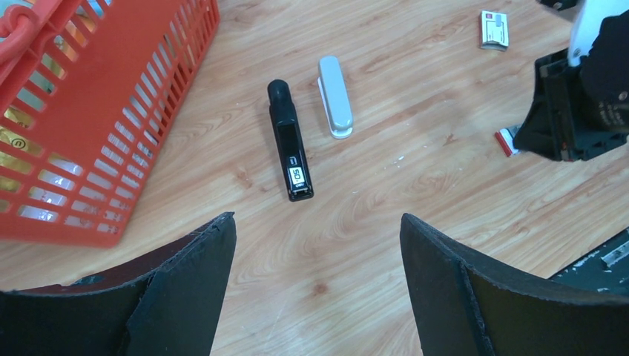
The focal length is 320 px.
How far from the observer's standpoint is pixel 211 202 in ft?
1.339

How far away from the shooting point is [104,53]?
0.284 m

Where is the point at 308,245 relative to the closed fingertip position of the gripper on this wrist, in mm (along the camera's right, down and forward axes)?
(-13, 61, 237)

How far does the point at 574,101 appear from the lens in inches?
10.49

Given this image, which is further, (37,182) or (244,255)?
(244,255)

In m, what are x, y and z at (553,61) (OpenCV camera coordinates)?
(0.203, -0.103, 0.275)

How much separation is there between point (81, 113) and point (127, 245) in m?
0.179

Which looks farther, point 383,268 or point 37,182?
point 383,268

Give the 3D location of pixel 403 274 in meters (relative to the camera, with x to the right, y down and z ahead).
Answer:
(0.097, 0.109, 0.373)

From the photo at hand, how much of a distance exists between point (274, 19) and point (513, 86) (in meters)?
0.383

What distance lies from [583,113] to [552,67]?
48mm

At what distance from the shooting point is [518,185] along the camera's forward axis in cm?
41.2

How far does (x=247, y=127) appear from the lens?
1.468 feet

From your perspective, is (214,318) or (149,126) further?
(149,126)

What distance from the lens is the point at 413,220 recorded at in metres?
0.133

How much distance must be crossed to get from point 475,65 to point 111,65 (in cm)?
47.4

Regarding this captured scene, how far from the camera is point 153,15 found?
0.338 meters

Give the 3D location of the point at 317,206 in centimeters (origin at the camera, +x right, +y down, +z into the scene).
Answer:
(-0.4, 3.2, 40.5)

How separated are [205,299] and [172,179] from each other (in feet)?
1.152

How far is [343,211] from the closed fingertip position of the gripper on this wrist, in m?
0.255

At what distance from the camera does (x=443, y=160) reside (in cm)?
42.6

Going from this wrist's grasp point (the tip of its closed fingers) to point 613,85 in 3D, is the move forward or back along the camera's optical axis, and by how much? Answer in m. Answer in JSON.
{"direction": "forward", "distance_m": 0.034}

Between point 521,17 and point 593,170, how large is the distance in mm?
275

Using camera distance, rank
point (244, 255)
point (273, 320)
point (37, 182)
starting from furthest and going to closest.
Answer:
point (244, 255), point (273, 320), point (37, 182)

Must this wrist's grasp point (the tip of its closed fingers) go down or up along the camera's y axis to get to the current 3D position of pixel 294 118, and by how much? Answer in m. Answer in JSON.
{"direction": "up", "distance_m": 0.094}

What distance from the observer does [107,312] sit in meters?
0.058

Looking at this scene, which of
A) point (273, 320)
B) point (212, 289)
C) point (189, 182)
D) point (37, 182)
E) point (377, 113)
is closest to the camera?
point (212, 289)
